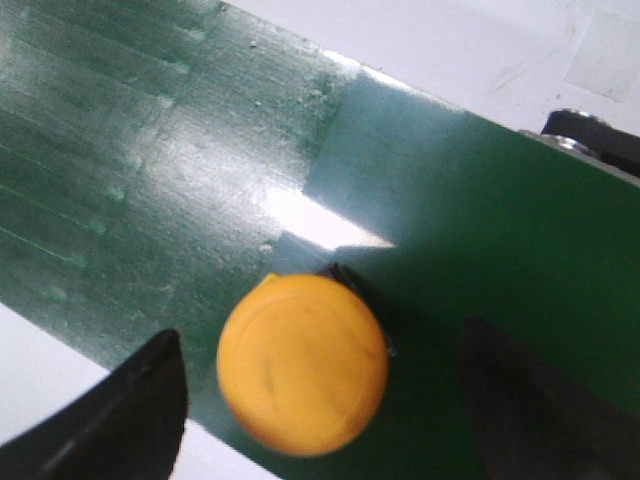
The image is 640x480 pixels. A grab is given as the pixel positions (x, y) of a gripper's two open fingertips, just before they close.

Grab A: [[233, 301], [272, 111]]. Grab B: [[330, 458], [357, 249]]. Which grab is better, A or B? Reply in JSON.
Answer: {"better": "B", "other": "finger_hits_object"}

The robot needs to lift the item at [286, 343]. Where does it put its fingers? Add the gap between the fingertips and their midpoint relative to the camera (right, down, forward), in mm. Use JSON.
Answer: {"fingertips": [[236, 268], [396, 430]], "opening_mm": 65, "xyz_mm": [-1, 34, 143]}

